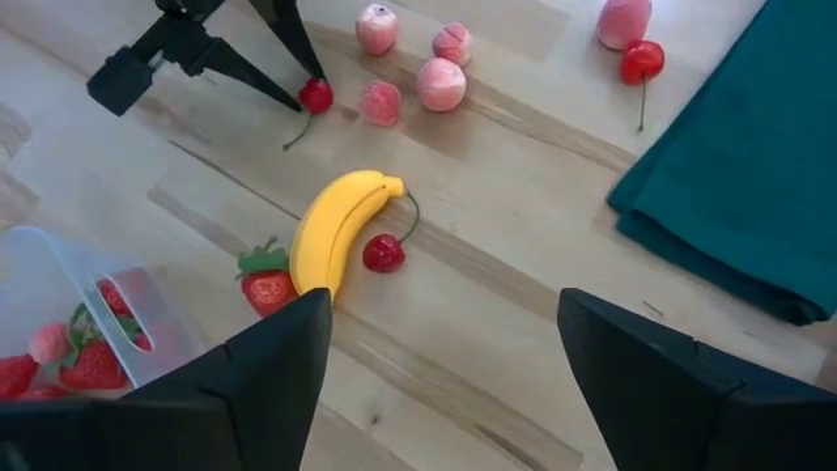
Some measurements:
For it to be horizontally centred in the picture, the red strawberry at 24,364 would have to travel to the right.
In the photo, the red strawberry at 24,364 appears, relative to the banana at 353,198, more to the left.
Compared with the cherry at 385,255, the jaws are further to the right in the image.
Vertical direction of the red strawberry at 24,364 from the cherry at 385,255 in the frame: down
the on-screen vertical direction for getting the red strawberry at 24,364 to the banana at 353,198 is up
